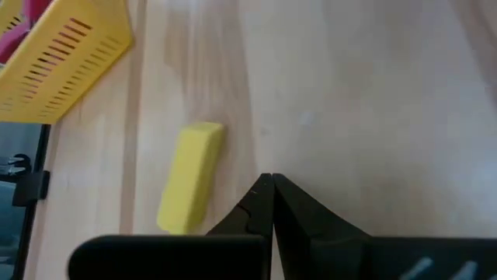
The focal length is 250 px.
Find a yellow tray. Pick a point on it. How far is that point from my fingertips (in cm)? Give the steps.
Where the fingertips would meet: pixel (272, 184), depth ≈ 10.9 cm
Yellow tray: pixel (63, 70), depth ≈ 20.4 cm
Ahead = object depth - fingertip depth = 20.4 - 10.9 = 9.5 cm
Right of the fingertips ≈ -16.1 cm
Down from the fingertips ≈ -7.6 cm
Total distance = √(ahead² + right² + down²) = √(9.5² + (-16.1)² + (-7.6)²) = 20.2 cm
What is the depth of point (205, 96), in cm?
14.8
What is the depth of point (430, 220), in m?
0.08
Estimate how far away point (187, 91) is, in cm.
15.8
